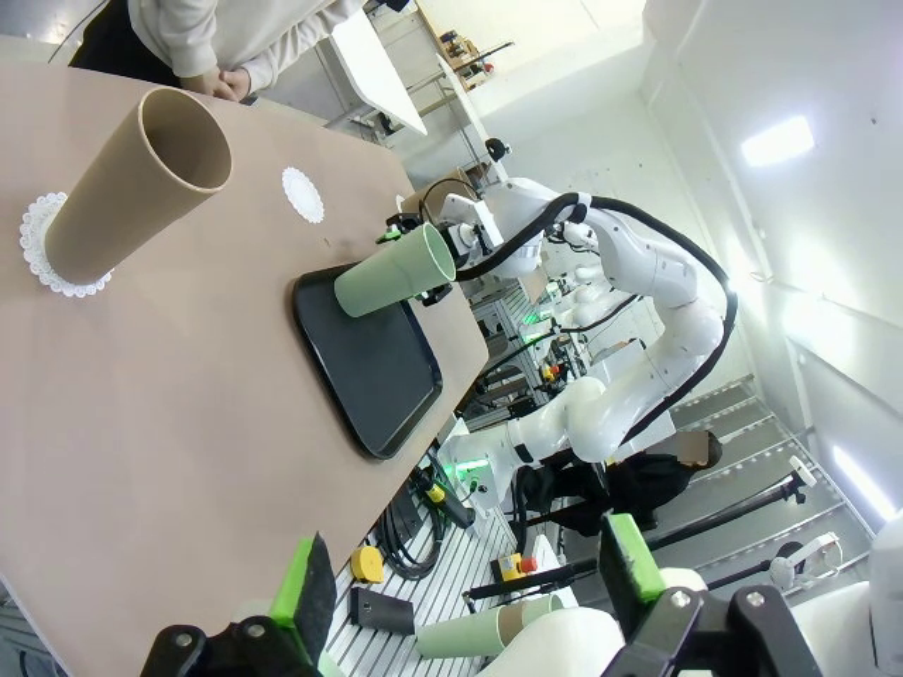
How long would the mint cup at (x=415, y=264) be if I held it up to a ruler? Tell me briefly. 6.6 in.
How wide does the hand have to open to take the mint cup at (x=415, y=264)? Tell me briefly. 2.9 in
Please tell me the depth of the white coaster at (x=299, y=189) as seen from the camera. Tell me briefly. Maybe 28.6 in.
